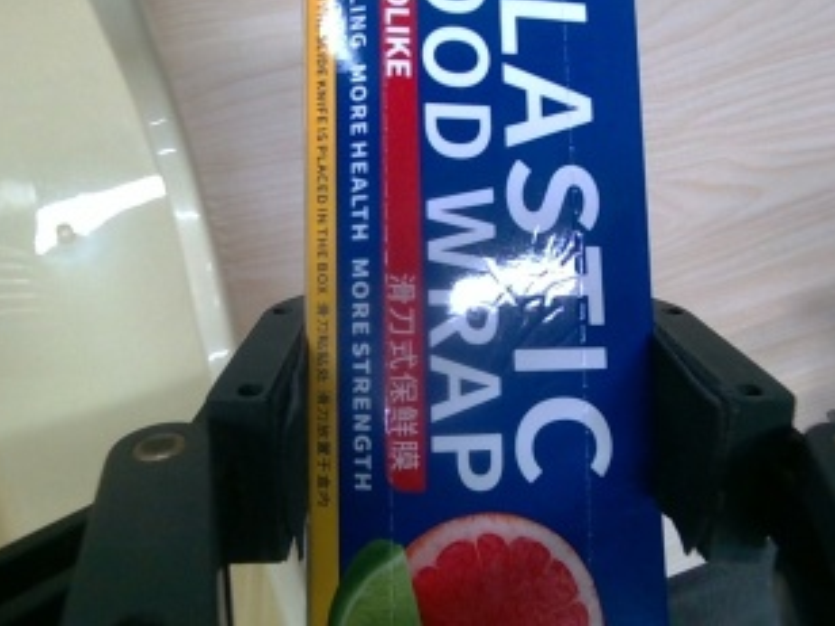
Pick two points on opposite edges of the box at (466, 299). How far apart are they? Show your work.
Physical size ≈ 5.2 cm
Edge pixels: (307, 301), (648, 298)
Size in the image = √((648 − 307)² + (301 − 298)²) = 341 px
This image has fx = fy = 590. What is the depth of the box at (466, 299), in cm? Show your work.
Depth = focal length × physical size / size in the image = 590 × 5.2 / 341 = 9.0 cm
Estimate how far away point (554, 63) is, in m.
0.093
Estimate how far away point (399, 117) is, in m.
0.089
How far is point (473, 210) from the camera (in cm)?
8.9
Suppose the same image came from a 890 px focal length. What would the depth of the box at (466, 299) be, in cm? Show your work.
Depth = focal length × physical size / size in the image = 890 × 5.2 / 341 = 13.6 cm
